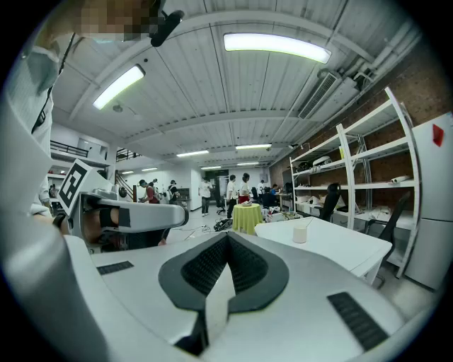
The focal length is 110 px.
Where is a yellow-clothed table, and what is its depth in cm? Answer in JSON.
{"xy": [245, 216], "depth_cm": 218.4}
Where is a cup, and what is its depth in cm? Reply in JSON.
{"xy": [299, 234], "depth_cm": 51.6}
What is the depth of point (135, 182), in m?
4.864
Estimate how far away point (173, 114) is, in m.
2.191
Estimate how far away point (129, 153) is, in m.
4.502
